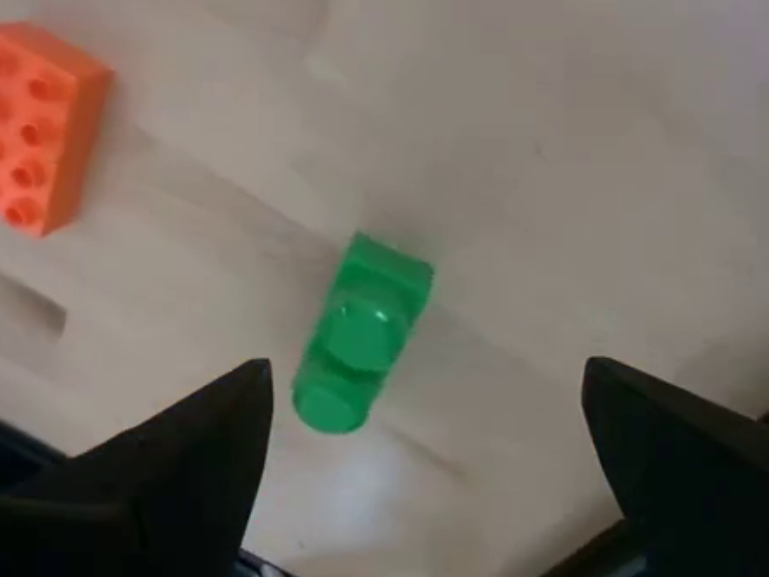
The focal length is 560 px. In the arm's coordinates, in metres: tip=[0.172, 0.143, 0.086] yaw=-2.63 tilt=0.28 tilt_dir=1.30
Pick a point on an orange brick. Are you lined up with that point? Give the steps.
Orange brick: at (42, 82)
Going straight down, the gripper lands at: (460, 200)
Offset right in the picture: about -0.130 m
Offset up in the picture: about 0.036 m
Picture right, in the arm's axes = (cos(yaw), sin(yaw)) = (cos(-2.63), sin(-2.63)) = (-0.872, -0.490)
Picture up, in the arm's axes = (-sin(yaw), cos(yaw)) = (0.490, -0.872)
Move = offset right * picture right + offset up * picture up = -0.130 * (-0.872, -0.490) + 0.036 * (0.490, -0.872) = (0.131, 0.032) m
Target = tip + move = (0.172, 0.143) + (0.131, 0.032) = (0.303, 0.175) m
Length of the move = sqrt(0.131^2 + 0.032^2) = 0.135 m
Lined up (within 0.02 m)? 0.135 >= 0.02, so no
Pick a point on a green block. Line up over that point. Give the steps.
Green block: at (379, 292)
Going straight down, the gripper lands at: (460, 200)
Offset right in the picture: about -0.021 m
Offset up in the picture: about -0.021 m
Picture right, in the arm's axes = (cos(yaw), sin(yaw)) = (cos(-2.63), sin(-2.63)) = (-0.872, -0.490)
Picture up, in the arm's axes = (-sin(yaw), cos(yaw)) = (0.490, -0.872)
Move = offset right * picture right + offset up * picture up = -0.021 * (-0.872, -0.490) + (-0.021) * (0.490, -0.872) = (0.008, 0.029) m
Target = tip + move = (0.172, 0.143) + (0.008, 0.029) = (0.180, 0.172) m
Length of the move = sqrt(0.008^2 + 0.029^2) = 0.030 m
Lined up before moving (within 0.02 m)? 0.030 >= 0.02, so no
